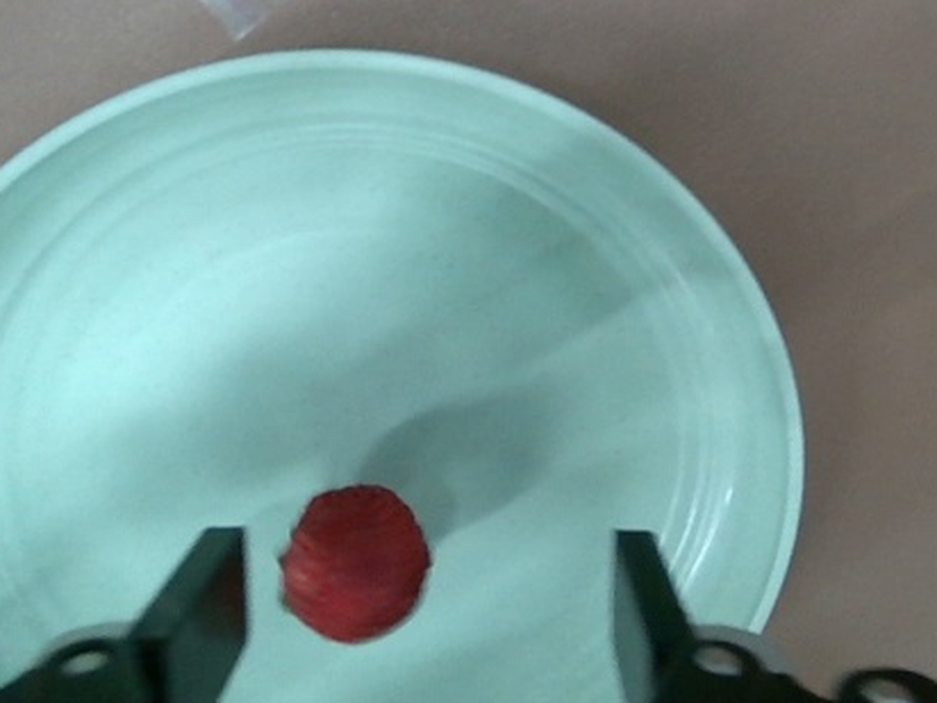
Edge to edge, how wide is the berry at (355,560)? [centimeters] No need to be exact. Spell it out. Three centimetres
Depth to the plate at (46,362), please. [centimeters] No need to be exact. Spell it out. Nineteen centimetres
